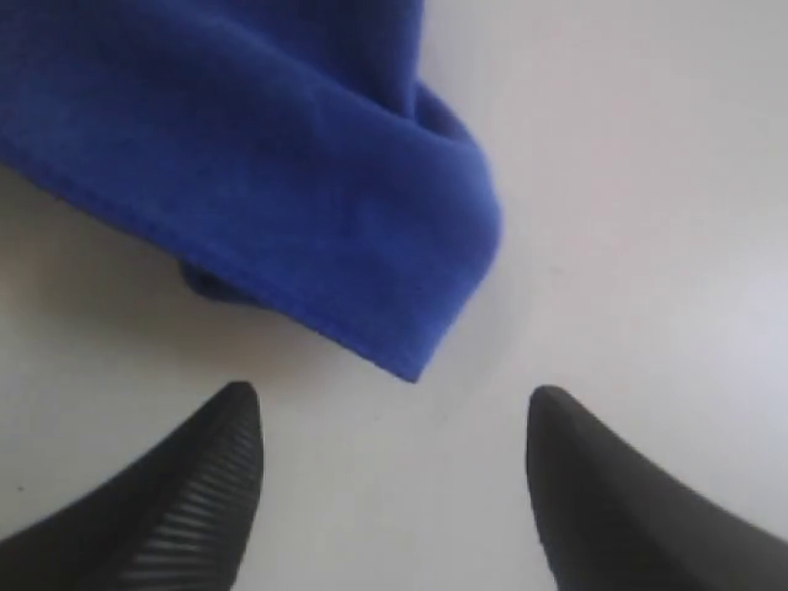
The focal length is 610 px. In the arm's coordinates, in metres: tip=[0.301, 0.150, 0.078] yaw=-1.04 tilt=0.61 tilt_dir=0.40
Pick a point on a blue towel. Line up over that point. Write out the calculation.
Blue towel: pixel (264, 138)
Spot straight below the gripper: (371, 436)
Error right in the image ≈ -0.036 m
Error up in the image ≈ 0.086 m
Image right, in the arm's axes = (cos(yaw), sin(yaw)) = (cos(-1.04), sin(-1.04)) = (0.506, -0.862)
Image up, in the arm's axes = (-sin(yaw), cos(yaw)) = (0.862, 0.506)
Move = error right × image right + error up × image up = -0.036 × (0.506, -0.862) + 0.086 × (0.862, 0.506) = (0.056, 0.075) m
Target = tip + move = (0.301, 0.150) + (0.056, 0.075) = (0.357, 0.225) m
Distance to move = √(0.056² + 0.075²) = 0.094 m
Lined up before moving (within 0.02 m)? 0.094 ≥ 0.02, so no
